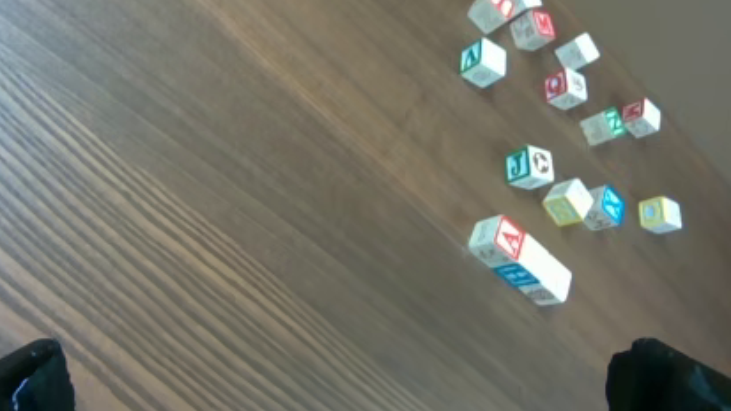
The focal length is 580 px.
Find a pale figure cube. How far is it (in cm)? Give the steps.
Location: (567, 202)
Edge pixels: (555, 184), (582, 220)
Size in pixels = sqrt((582 - 555)^2 + (220 - 184)^2) = 45 px
True size ≈ 4.0 cm
Depth = focal length * true size / size in pixels = 580 * 4.0 / 45 = 51.6 cm
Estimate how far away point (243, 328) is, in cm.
35.3
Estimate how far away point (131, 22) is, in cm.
37.7
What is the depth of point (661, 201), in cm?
61.6
